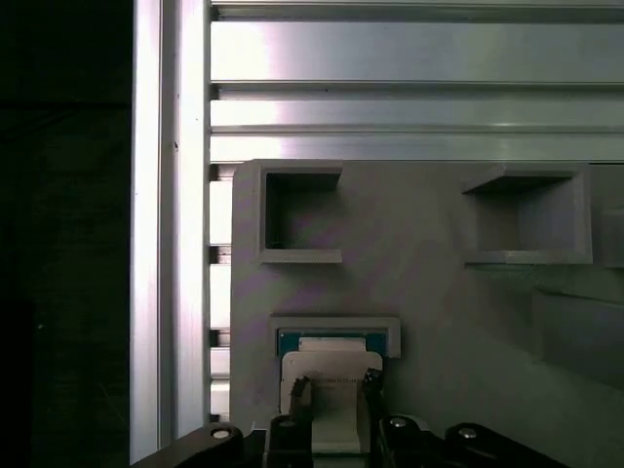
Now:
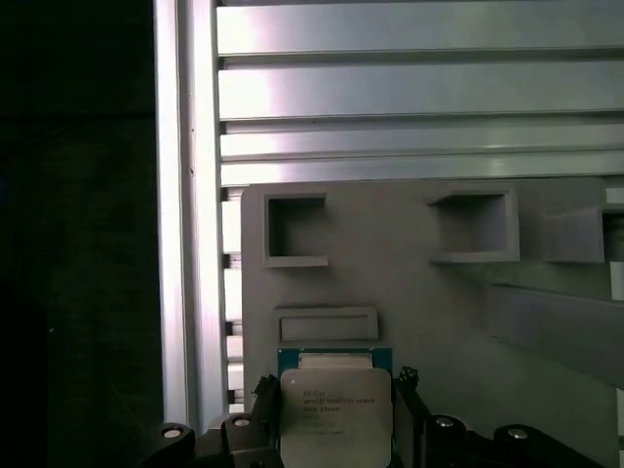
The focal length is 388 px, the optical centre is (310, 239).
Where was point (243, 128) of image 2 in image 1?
[239, 94]
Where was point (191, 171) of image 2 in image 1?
[175, 145]
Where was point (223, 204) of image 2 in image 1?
[212, 184]
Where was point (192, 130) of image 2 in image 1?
[177, 95]
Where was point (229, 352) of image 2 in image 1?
[213, 367]
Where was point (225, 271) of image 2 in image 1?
[212, 267]
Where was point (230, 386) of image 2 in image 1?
[213, 408]
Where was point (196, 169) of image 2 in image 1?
[180, 142]
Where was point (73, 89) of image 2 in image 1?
[71, 77]
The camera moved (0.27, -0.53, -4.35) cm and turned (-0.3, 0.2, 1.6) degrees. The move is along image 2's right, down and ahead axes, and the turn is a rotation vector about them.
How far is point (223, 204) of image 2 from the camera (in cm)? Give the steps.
In image 1: (212, 184)
Lens distortion: small
Corrected for the turn = (212, 184) rotated by (0.3, -0.2, -1.6) degrees = (209, 185)
Parallax in y = 185 - 204 = -19 px
Pixels from centre = 185 - 239 = -54 px
Depth = (focal length * move down - pixels from centre * move ahead) / parallax = (388 * (-0.53) - (-54) * (-4.35)) / (-19) = (-205.64 - 234.9) / (-19) = -440.54 / (-19) = 23.2 cm
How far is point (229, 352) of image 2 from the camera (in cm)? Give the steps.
In image 1: (213, 367)
Lens distortion: small
Corrected for the turn = (213, 367) rotated by (0.3, -0.2, -1.6) degrees = (215, 368)
Parallax in y = 368 - 352 = 16 px
Pixels from centre = 368 - 239 = 129 px
Depth = (focal length * move down - pixels from centre * move ahead) / parallax = (388 * (-0.53) - 129 * (-4.35)) / 16 = (-205.64 - (-561.15)) / 16 = 355.51 / 16 = 22.2 cm
